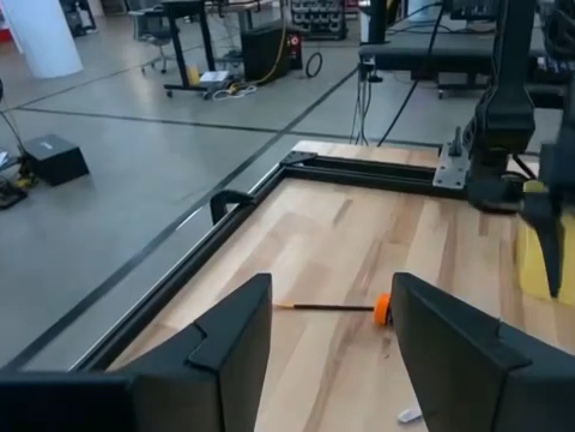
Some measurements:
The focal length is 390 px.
> If I'm looking through this camera, how far away is the spot at pixel (49, 193) in feet? Just the number.
9.0
> What's the distance from my viewpoint to the spot at pixel (472, 23) in feet? Just the number.
3.8
> Looking at this photo, what's the depth of the spot at pixel (102, 89) in feet? Just the number.
15.9
> Could you estimate how far the spot at pixel (132, 89) is from the camera in feet? Just the number.
15.6
> distance camera the spot at pixel (106, 257)
Measure in feet. Just the number.
6.8
> How far is the spot at pixel (132, 89) to the spot at pixel (106, 257) in feet? Just the number.
10.9
